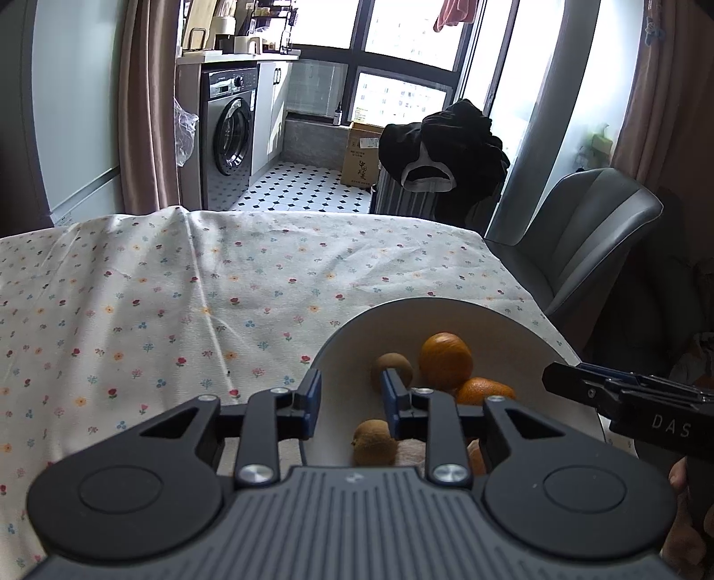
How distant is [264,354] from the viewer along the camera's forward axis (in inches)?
8.87

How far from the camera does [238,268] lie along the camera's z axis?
29.2cm

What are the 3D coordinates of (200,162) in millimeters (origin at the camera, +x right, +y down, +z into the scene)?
(-708, -626, 1333)

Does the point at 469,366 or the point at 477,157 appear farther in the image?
the point at 477,157

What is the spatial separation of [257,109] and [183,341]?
196.9 cm

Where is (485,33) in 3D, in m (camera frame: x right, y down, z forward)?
(0.889, -1.780, 1.572)

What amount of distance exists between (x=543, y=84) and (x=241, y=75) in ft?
4.605

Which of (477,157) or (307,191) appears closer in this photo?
(477,157)

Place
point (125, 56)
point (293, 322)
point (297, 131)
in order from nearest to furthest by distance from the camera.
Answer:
point (293, 322)
point (125, 56)
point (297, 131)

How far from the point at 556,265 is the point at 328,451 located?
3.419 feet

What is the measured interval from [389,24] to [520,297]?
2526 millimetres

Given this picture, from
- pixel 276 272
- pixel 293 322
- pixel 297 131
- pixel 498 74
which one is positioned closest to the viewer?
pixel 293 322

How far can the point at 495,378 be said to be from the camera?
0.756ft

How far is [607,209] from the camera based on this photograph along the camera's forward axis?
742 mm

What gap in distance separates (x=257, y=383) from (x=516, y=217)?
116.0 cm

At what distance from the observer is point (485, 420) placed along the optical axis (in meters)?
0.088

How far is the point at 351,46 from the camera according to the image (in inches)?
78.22

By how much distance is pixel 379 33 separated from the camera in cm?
190.2

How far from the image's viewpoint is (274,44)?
1.840m

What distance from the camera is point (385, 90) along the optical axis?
2231mm

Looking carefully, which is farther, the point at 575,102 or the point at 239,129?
the point at 239,129

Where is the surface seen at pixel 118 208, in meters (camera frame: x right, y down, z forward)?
(-0.768, -0.294, 0.861)

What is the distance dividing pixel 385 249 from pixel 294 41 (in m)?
2.606
